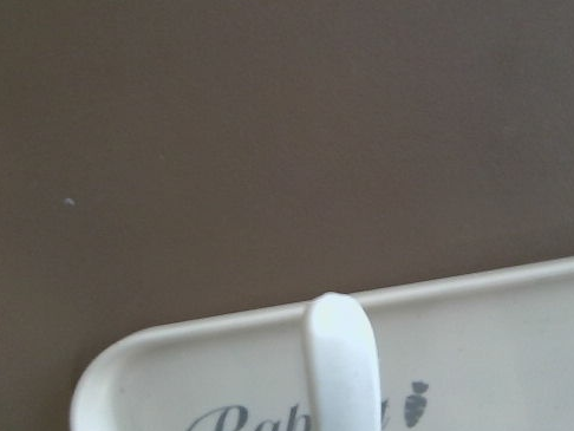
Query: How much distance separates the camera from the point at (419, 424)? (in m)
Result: 0.184 metres from the camera.
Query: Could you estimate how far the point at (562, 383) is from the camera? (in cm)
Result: Its depth is about 17.8 centimetres.
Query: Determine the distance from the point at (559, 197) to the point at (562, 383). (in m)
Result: They're about 0.062 metres apart.
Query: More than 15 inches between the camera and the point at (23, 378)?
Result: No.
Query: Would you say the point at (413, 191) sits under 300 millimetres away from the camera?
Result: Yes.
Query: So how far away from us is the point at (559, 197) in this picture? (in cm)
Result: 16.8 centimetres or so.
